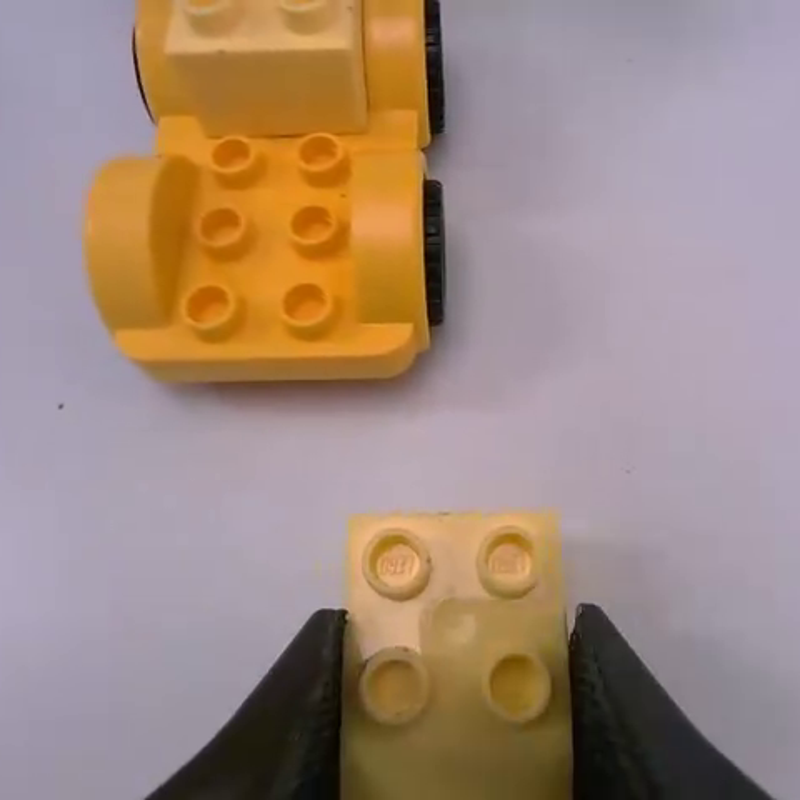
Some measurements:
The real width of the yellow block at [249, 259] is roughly 5.4 cm.
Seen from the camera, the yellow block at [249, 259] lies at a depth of 11.3 cm.
